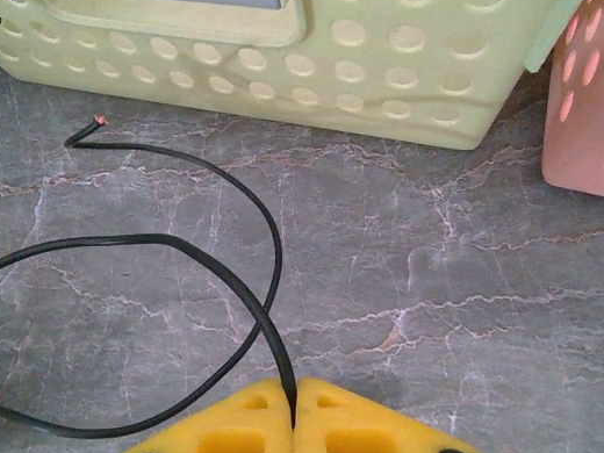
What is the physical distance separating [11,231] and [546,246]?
18.6 centimetres

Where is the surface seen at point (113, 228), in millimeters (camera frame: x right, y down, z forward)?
(-68, 1, 161)

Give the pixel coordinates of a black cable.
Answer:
(263, 315)

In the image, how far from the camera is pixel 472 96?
0.126 metres

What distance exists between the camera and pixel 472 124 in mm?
140

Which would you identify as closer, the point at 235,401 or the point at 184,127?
the point at 235,401

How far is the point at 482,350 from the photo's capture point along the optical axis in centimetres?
13.4

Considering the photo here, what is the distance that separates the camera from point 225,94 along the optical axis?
0.157 m

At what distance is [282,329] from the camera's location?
14.2 centimetres

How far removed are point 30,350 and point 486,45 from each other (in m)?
0.162

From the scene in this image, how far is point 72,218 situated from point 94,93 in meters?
0.056

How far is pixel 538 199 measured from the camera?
0.490 feet

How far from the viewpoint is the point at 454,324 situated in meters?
0.137

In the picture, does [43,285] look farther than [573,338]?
Yes

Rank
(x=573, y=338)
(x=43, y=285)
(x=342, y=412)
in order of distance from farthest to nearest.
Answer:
(x=43, y=285) > (x=573, y=338) > (x=342, y=412)

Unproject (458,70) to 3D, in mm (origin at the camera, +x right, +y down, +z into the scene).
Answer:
(40, -40, 116)

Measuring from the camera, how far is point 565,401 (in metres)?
0.127
